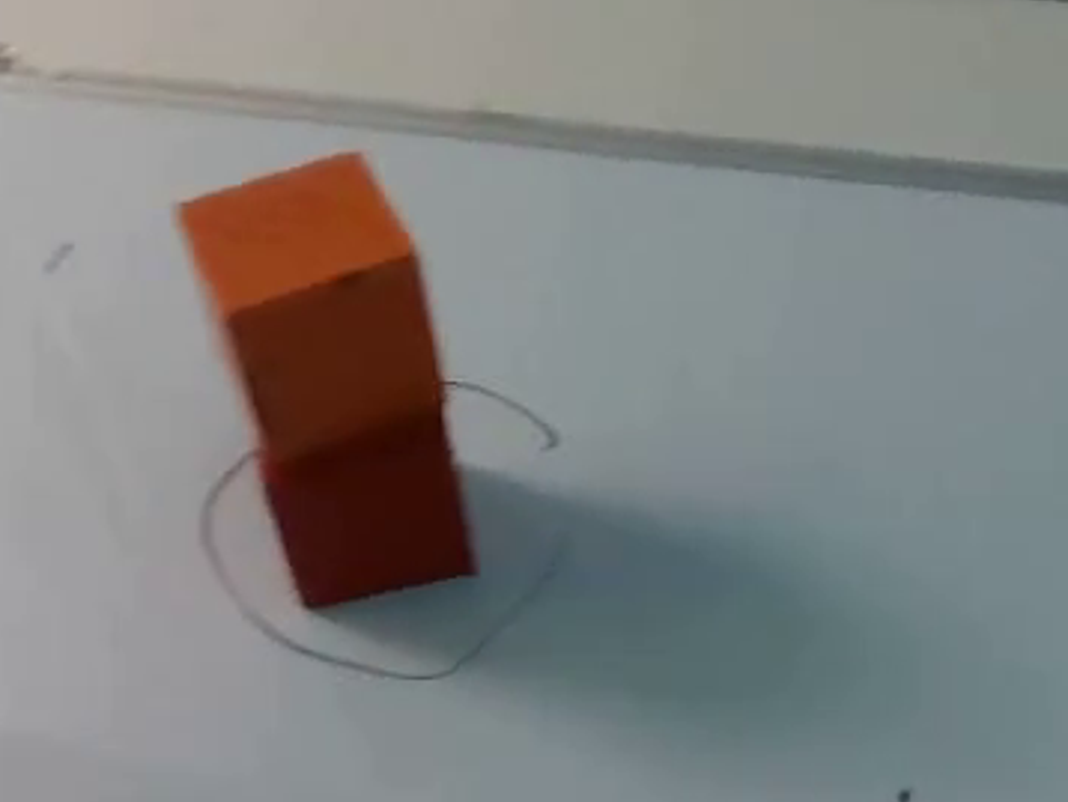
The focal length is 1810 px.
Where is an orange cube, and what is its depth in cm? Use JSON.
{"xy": [311, 302], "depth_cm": 43.4}
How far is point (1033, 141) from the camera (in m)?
0.654
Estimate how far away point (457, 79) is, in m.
0.693
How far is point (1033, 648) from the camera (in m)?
0.486
